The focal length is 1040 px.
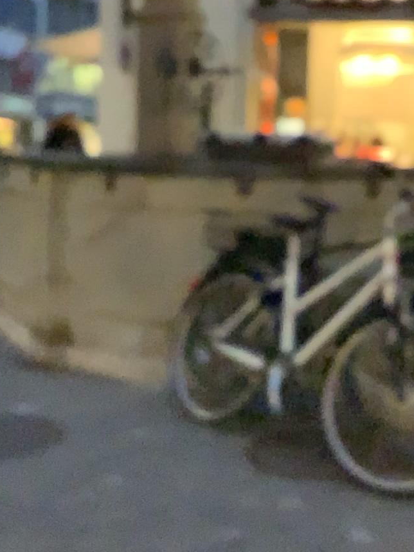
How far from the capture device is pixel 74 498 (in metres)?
3.67

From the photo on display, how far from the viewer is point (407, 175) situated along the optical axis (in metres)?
4.18

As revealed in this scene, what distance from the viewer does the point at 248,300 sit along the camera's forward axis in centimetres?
460

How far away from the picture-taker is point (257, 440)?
4.33m

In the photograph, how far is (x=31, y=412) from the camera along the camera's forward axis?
15.8 feet

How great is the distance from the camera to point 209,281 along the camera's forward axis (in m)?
4.93
